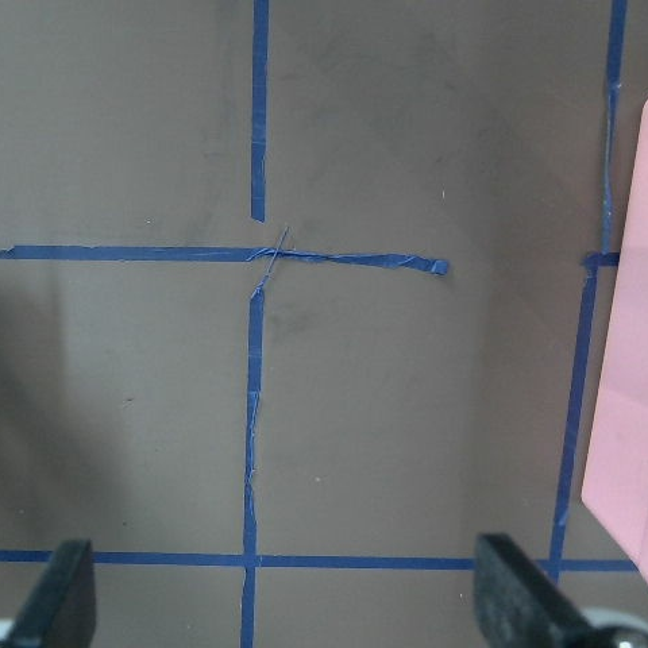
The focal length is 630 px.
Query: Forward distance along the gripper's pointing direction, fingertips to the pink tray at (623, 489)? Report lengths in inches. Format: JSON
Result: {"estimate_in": 9.7}
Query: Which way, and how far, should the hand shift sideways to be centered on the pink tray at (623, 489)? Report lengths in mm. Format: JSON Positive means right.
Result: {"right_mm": 243}
